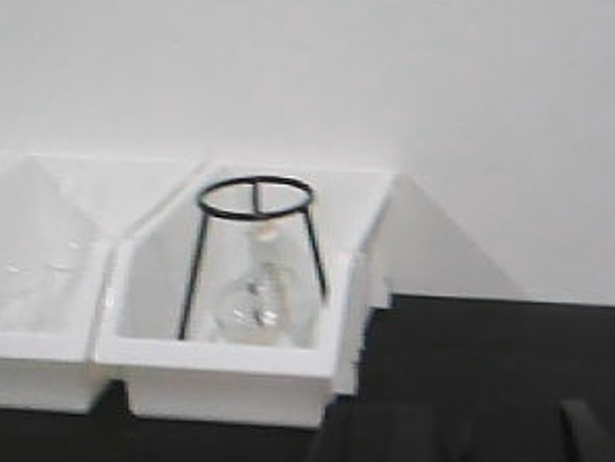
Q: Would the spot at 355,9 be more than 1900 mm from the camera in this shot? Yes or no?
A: No.
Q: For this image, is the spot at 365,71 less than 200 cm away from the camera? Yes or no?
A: Yes.
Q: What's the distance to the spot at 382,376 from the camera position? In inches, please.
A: It's 29.3 in away.
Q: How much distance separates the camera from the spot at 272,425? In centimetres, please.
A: 68.9 cm or so.
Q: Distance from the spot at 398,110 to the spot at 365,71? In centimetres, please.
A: Around 4.1 cm.
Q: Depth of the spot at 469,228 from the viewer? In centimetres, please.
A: 83.7 cm or so.
